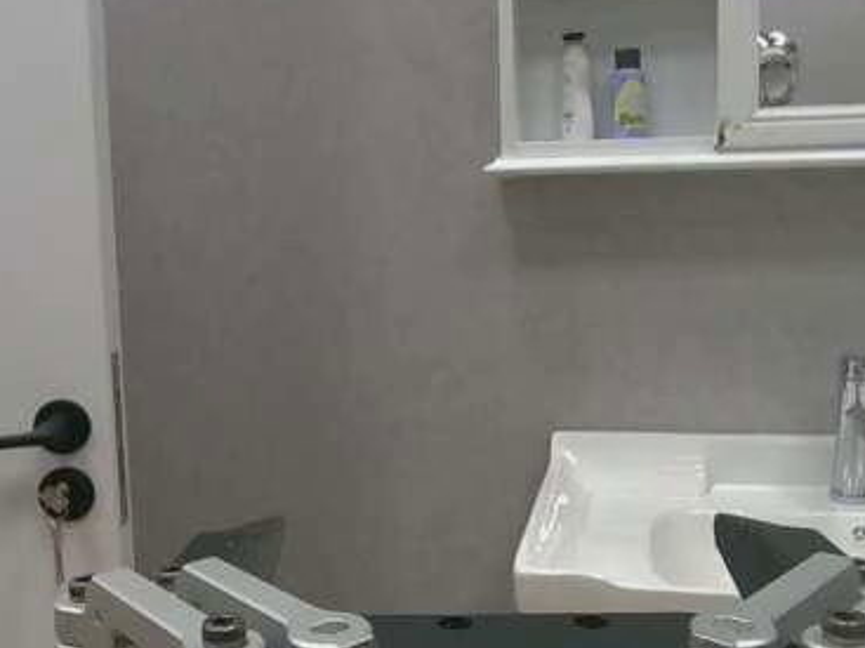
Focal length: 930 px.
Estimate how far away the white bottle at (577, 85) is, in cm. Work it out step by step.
Real size: about 14.0 cm
Opposite edges: (577, 34), (577, 140)
Size in pixels = 140 - 34 = 106 px
Depth = focal length * real size / size in pixels = 930 * 14.0 / 106 = 122.8 cm
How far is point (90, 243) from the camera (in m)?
0.864
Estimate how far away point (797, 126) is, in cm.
110.7
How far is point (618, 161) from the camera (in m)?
1.152
